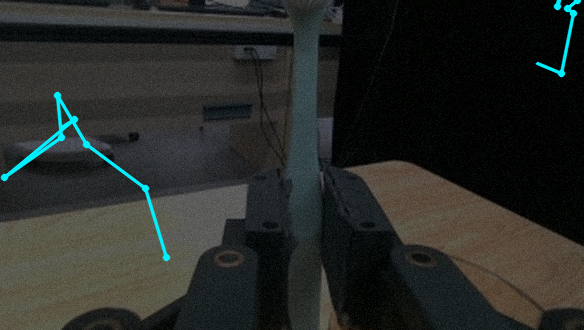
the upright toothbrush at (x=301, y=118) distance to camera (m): 0.1
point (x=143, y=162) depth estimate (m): 1.9
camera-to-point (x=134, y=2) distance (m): 1.4
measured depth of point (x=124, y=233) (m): 0.3
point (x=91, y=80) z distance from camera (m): 1.2
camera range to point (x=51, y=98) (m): 1.2
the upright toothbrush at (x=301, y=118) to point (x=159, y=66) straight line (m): 1.4
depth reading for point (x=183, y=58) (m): 1.4
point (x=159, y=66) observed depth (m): 1.3
